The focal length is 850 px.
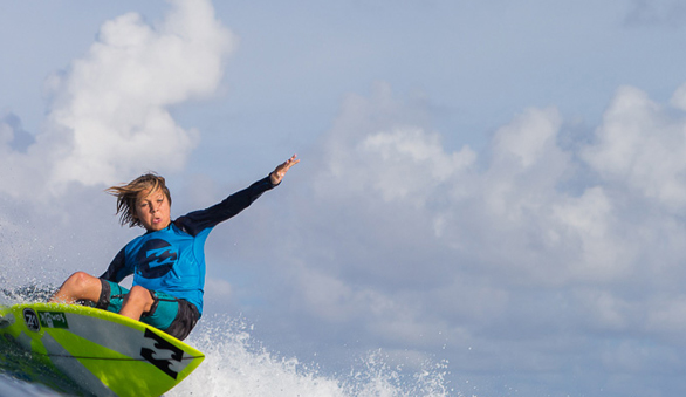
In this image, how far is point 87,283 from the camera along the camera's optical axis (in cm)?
765

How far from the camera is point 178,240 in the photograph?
25.6 ft

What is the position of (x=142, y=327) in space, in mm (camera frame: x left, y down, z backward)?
(1632, 1054, -6786)

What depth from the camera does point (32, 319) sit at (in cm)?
747

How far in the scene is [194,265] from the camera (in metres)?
7.88

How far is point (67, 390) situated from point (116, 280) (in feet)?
4.57

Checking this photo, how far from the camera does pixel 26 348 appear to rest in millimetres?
7547

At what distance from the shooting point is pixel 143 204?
7742mm

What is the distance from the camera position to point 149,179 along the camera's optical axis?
306 inches

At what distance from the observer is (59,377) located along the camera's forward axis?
720 centimetres

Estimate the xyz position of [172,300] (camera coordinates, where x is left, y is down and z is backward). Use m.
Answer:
(1.56, 0.94, -7.66)

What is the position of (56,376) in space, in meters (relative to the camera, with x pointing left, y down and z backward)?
(2.50, 1.57, -7.20)

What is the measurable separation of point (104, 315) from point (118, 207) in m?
1.38

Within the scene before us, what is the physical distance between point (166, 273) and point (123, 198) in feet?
2.72

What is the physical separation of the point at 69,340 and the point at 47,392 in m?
1.56

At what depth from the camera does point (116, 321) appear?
6.82 m
